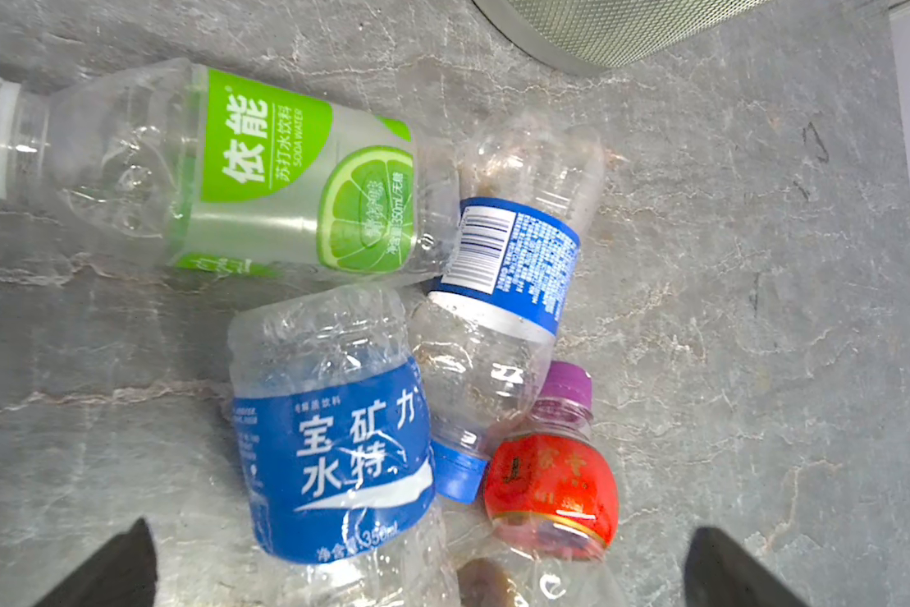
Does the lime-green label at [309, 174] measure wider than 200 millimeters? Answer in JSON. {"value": false}
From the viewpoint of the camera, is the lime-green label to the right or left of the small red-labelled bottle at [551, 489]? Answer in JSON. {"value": "left"}
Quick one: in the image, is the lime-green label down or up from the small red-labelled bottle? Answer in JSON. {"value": "up"}
